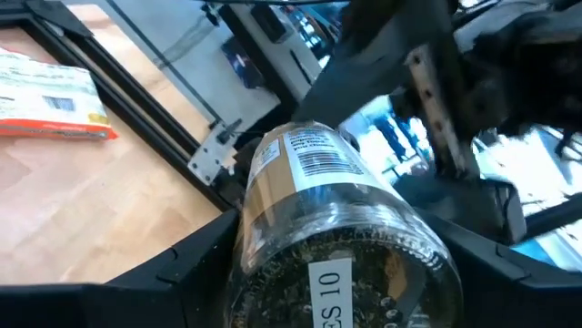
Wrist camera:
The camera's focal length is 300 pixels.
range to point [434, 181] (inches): 7.3
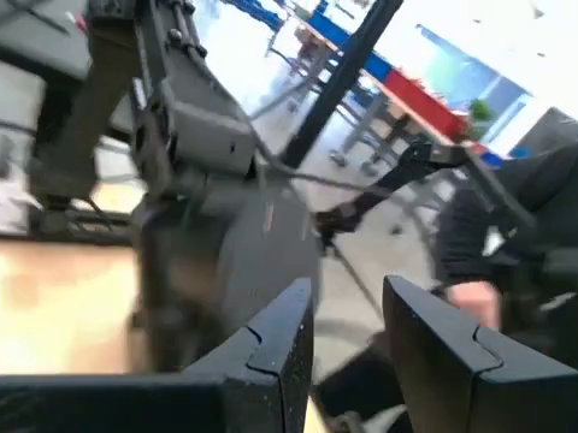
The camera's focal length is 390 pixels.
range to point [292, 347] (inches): 2.6
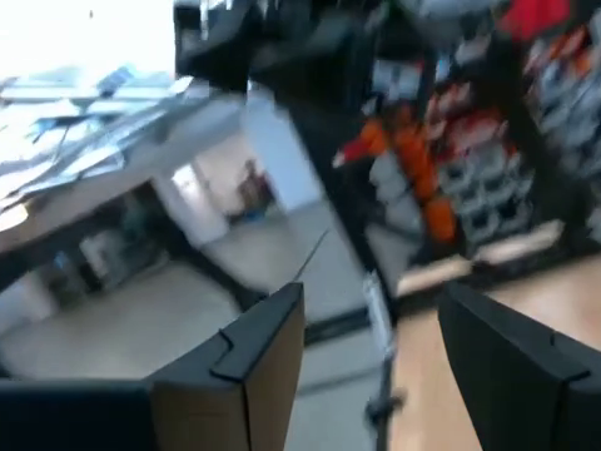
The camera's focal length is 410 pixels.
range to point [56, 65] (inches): 150.7
